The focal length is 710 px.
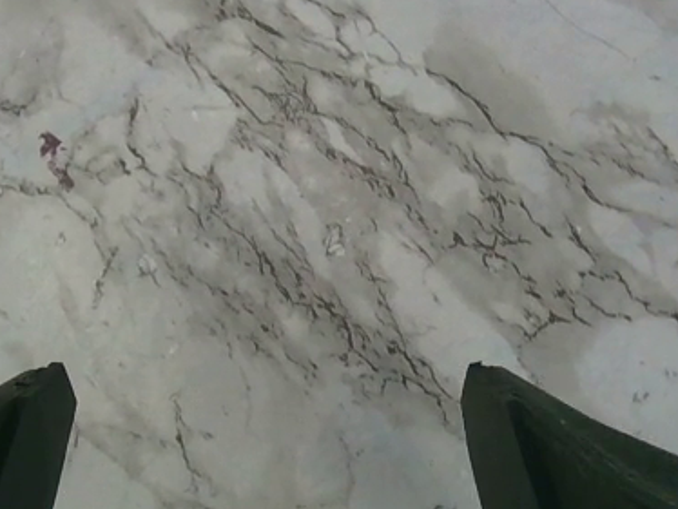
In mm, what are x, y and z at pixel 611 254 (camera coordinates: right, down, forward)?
(92, 0, 248)

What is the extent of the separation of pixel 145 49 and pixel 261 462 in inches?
6.30

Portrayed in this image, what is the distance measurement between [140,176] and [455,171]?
0.115 m

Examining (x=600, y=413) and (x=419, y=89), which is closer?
(x=600, y=413)

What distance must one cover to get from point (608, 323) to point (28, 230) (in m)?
0.211

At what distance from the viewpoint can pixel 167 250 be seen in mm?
257

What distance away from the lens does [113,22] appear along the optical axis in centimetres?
27.3

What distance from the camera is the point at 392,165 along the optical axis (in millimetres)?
257

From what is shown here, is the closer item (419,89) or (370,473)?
(370,473)

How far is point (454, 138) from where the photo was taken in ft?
0.845

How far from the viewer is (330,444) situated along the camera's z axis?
0.796 ft

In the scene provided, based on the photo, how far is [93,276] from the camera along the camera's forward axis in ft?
0.844

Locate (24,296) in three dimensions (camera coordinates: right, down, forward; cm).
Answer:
(-11.8, 1.6, 25.8)

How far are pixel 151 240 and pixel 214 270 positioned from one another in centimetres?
2.7

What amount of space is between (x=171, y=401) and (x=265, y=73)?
0.125 m

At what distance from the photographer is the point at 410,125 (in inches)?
10.21

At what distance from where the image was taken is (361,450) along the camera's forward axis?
24.2cm

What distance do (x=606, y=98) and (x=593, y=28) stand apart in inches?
1.04

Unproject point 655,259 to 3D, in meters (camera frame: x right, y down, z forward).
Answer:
(0.106, 0.002, 0.247)

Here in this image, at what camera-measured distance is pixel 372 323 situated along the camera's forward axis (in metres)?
0.249
